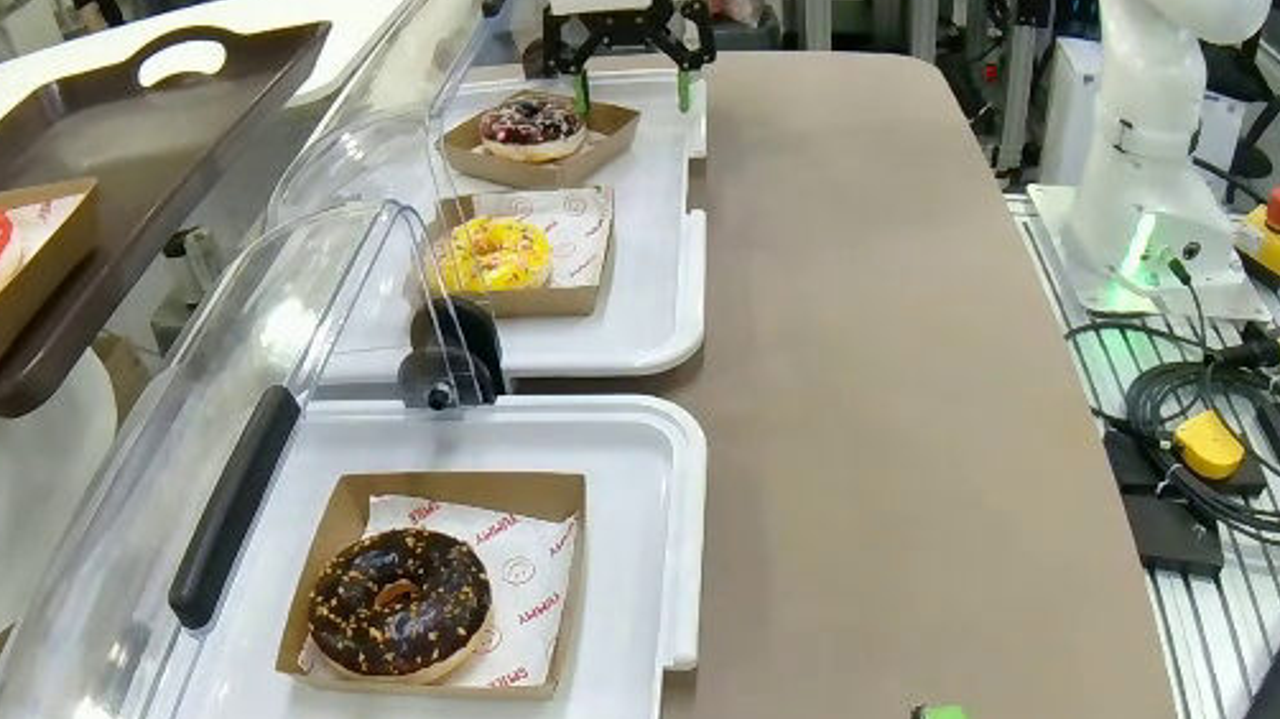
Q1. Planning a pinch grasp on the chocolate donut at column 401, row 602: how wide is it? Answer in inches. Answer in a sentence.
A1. The true width of the chocolate donut at column 401, row 602 is 3.6 inches.

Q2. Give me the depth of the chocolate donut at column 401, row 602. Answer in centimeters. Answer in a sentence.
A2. From where the picture was taken, the chocolate donut at column 401, row 602 is about 45.1 centimeters away.

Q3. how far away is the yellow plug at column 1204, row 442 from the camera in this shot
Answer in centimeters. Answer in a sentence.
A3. The z-distance from the camera to the yellow plug at column 1204, row 442 is 63.3 centimeters.

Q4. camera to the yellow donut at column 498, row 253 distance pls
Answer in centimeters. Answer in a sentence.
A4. Along the camera's viewing axis, the yellow donut at column 498, row 253 is 65.0 centimeters out.

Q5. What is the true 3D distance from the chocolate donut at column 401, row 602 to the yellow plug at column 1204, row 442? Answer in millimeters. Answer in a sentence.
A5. As the crow flies, the chocolate donut at column 401, row 602 to the yellow plug at column 1204, row 442 is 638 millimeters.

